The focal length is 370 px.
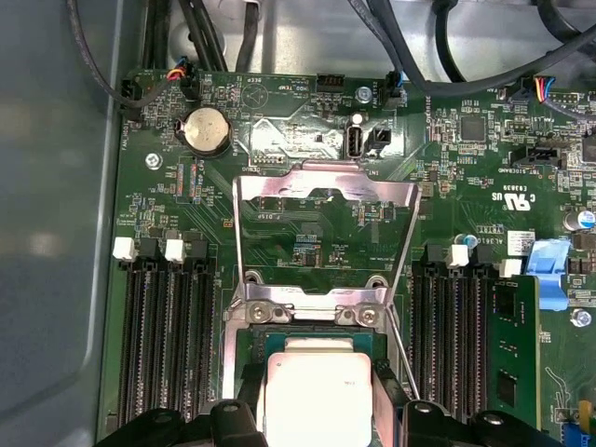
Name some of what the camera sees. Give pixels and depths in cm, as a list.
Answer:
- cpu cover [271,184]: 11.8 cm

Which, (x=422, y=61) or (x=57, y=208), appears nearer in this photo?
(x=57, y=208)

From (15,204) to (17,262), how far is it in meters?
0.02

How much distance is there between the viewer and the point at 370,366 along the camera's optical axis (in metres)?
0.15

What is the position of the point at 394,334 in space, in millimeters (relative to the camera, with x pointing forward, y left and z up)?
(160, -43, -47)

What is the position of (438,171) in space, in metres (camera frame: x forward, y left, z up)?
(0.169, -0.065, 0.025)

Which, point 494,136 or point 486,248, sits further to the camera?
point 494,136

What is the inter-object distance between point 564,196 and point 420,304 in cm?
8.6

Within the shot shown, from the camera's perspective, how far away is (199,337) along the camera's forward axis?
157 millimetres

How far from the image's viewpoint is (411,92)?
0.566 feet

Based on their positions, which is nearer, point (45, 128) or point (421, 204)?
point (45, 128)

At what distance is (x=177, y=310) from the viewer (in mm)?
158

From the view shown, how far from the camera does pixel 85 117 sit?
142 millimetres

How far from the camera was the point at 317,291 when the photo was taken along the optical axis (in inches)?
6.40

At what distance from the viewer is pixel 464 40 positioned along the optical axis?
0.622 ft

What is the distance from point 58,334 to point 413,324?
0.14 m

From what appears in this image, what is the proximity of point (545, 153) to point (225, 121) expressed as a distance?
0.14 m

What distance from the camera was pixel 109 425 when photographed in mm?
154
